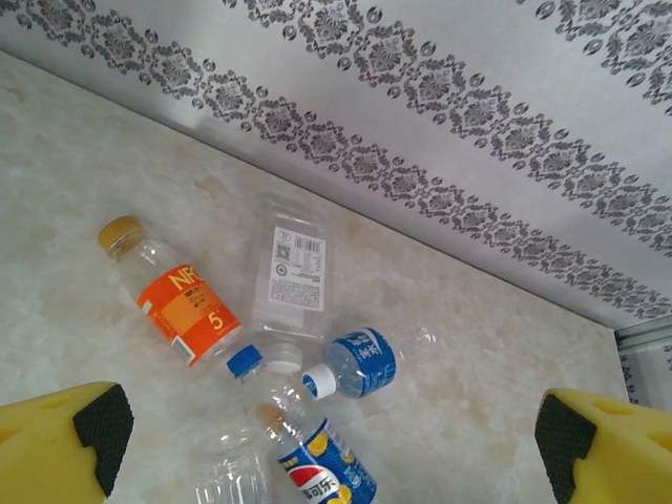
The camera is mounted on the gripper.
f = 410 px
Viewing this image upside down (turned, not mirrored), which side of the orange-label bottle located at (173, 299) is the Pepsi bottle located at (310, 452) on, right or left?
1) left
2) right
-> 1)
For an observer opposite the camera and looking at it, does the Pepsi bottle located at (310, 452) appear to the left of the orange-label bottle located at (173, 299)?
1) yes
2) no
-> 1)
